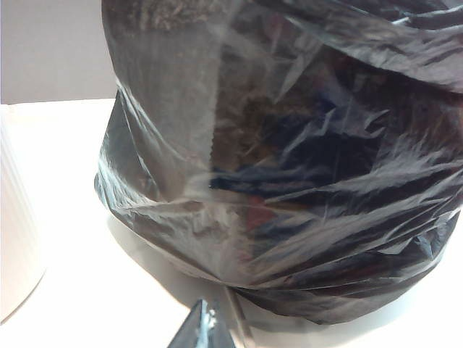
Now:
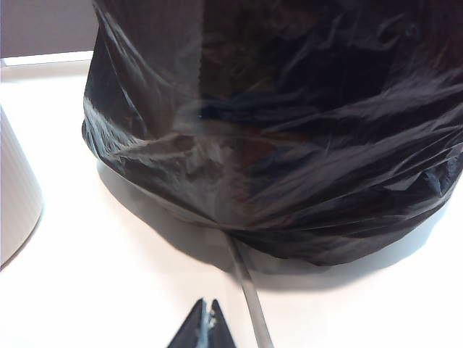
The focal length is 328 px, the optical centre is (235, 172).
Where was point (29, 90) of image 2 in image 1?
[42, 137]
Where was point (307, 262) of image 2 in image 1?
[308, 320]
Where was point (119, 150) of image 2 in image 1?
[130, 206]
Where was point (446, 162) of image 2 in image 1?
[436, 228]
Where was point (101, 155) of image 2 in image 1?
[112, 208]
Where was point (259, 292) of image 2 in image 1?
out of view
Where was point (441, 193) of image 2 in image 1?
[432, 257]
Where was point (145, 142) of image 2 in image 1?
[157, 203]
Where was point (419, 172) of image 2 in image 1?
[411, 237]
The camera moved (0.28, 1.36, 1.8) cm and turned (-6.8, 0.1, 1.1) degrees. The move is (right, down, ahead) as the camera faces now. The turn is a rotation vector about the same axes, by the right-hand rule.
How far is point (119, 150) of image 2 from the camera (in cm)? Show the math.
Same point in image 1: (130, 206)
Lens distortion: small
Corrected for the turn = (130, 206) rotated by (6.8, -0.1, -1.1) degrees = (130, 169)
Parallax in y = 169 − 150 = 19 px
Pixels from centre = 169 − 172 = -3 px
Depth = (focal length × move down − pixels from centre × move ahead) / parallax = (328 × 1.36 − (-3) × 1.8) / 19 = (446.08 − (-5.4)) / 19 = 451.48 / 19 = 23.8 cm
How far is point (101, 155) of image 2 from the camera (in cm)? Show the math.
Same point in image 1: (112, 208)
Lens distortion: small
Corrected for the turn = (112, 208) rotated by (6.8, -0.1, -1.1) degrees = (112, 171)
Parallax in y = 171 − 155 = 16 px
Pixels from centre = 171 − 172 = -1 px
Depth = (focal length × move down − pixels from centre × move ahead) / parallax = (328 × 1.36 − (-1) × 1.8) / 16 = (446.08 − (-1.8)) / 16 = 447.88 / 16 = 28.0 cm
